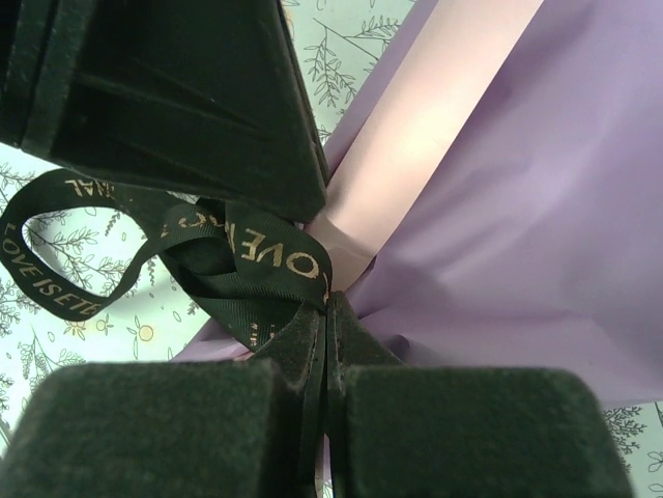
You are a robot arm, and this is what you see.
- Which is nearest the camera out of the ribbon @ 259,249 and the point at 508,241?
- It's the ribbon @ 259,249.
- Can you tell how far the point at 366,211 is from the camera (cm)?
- Estimated at 14.2 centimetres.
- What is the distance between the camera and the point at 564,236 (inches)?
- Roughly 6.4 inches.
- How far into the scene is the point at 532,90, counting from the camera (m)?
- I'd say 0.166 metres.
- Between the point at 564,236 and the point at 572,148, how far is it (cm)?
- Looks like 3.5 centimetres.
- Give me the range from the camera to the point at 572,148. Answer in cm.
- About 16.1 centimetres from the camera.
